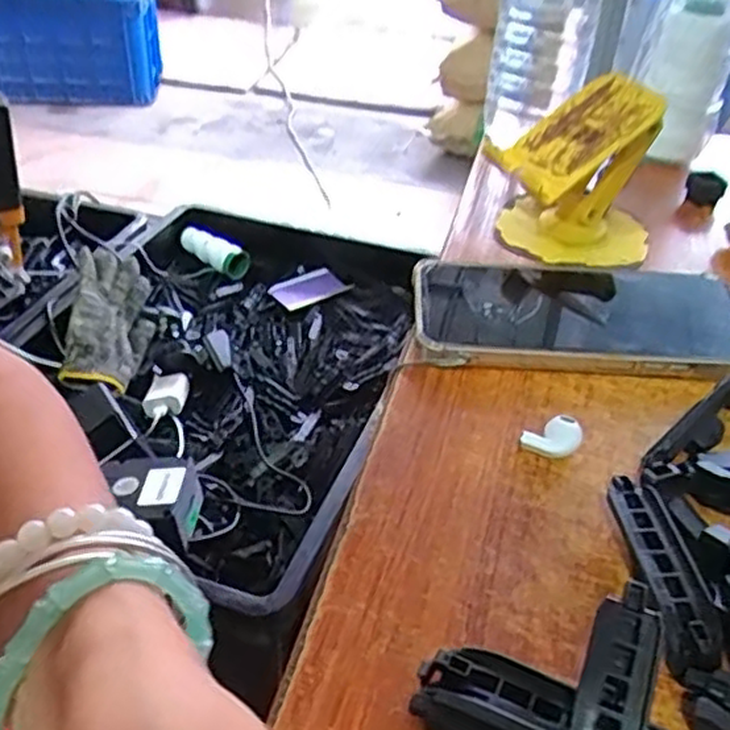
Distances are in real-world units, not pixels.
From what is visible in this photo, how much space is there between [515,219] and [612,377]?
16.1 centimetres

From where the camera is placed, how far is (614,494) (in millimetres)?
285

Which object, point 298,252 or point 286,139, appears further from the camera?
point 286,139

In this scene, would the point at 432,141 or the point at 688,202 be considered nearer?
the point at 688,202

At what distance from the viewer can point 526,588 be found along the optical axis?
0.267m

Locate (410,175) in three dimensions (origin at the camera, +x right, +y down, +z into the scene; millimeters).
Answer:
(119, -495, 2003)

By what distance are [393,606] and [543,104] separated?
1.306 ft

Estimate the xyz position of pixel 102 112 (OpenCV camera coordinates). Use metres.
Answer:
(-0.766, -0.736, 2.231)

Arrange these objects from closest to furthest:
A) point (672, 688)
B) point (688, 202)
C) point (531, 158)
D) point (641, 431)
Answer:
point (672, 688)
point (641, 431)
point (531, 158)
point (688, 202)

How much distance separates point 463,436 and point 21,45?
7.545ft

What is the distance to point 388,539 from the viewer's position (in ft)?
0.920

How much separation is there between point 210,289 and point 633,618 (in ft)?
2.879

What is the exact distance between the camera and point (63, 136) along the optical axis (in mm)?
2151

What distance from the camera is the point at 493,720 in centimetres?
21.1

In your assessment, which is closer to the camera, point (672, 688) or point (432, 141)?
point (672, 688)

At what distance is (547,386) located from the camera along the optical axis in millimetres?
355

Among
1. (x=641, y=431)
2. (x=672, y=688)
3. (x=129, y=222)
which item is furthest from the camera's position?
(x=129, y=222)

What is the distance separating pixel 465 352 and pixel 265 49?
256.4 centimetres

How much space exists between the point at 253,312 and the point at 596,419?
2.293 ft

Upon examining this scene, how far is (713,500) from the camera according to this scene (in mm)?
297

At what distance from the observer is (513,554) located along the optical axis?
0.913 feet

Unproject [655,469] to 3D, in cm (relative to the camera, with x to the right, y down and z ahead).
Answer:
(11.3, 4.1, 29.7)

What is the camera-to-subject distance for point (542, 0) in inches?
20.29
